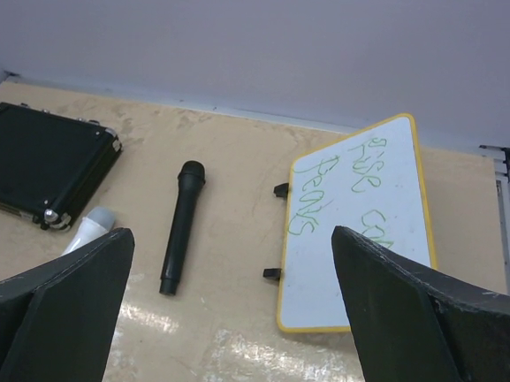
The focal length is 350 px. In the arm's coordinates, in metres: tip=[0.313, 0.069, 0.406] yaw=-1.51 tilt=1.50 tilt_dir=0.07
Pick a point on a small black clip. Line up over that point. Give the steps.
Small black clip: at (269, 273)
Where the gripper would land: (265, 374)
Offset right in the picture ≈ 0.014 m
Offset up in the picture ≈ 0.129 m
Picture right, in the arm's axes = (cos(yaw), sin(yaw)) = (cos(-1.51), sin(-1.51)) = (0.061, -0.998)
Picture up, in the arm's axes = (-sin(yaw), cos(yaw)) = (0.998, 0.061)
Move = offset right * picture right + offset up * picture up = 0.014 * (0.061, -0.998) + 0.129 * (0.998, 0.061) = (0.130, -0.006) m
New position = tip + move = (0.313, 0.069) + (0.130, -0.006) = (0.443, 0.063) m
Distance to move = sqrt(0.130^2 + (-0.006)^2) = 0.130 m
Lined up to begin with (within 0.02 m)? 0.130 >= 0.02, so no
